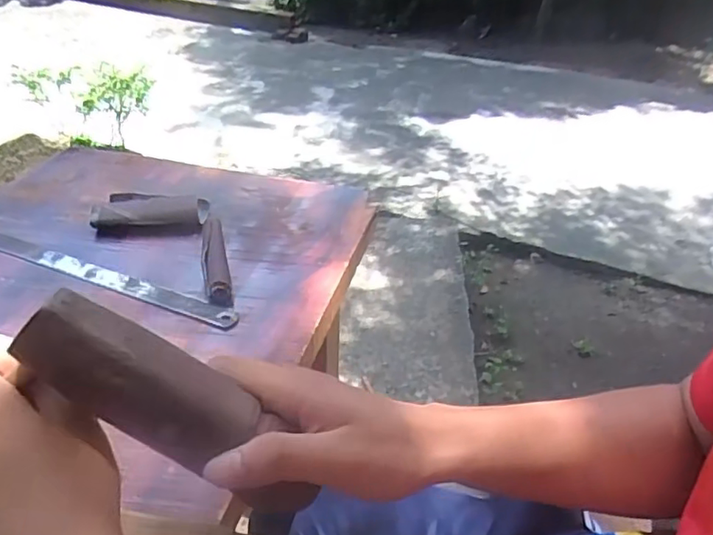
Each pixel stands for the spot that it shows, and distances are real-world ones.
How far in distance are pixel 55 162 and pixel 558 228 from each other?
2.170 metres

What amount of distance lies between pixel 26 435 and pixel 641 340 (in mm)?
1944

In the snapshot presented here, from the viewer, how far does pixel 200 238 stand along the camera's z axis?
1.772 feet

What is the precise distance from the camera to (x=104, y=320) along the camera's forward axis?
26.7cm

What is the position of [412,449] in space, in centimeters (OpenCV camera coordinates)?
(3.0, 9.7, 30.6)

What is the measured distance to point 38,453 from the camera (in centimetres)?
25.4

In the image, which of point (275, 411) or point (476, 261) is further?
point (476, 261)

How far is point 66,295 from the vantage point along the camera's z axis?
0.853 feet

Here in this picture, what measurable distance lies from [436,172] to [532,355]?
1272 mm

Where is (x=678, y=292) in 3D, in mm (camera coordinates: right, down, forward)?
(1222, 94, 2179)

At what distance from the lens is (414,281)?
1879mm

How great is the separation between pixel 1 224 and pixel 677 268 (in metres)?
2.401

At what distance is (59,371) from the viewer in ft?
0.828

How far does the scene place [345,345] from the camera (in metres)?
1.605

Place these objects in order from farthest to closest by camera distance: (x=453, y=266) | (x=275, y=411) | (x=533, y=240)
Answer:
1. (x=533, y=240)
2. (x=453, y=266)
3. (x=275, y=411)

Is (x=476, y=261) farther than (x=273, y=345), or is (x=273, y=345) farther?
(x=476, y=261)

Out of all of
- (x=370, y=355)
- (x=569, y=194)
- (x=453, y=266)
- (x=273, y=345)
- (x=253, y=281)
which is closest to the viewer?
(x=273, y=345)

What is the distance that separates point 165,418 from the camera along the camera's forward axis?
0.865 feet

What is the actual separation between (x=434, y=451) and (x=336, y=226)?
0.299 metres

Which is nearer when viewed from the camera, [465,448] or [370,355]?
[465,448]

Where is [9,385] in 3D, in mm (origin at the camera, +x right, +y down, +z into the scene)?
(-165, 56, 269)

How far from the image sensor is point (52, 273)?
0.498 meters

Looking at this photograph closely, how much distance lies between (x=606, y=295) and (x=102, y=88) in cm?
195.0
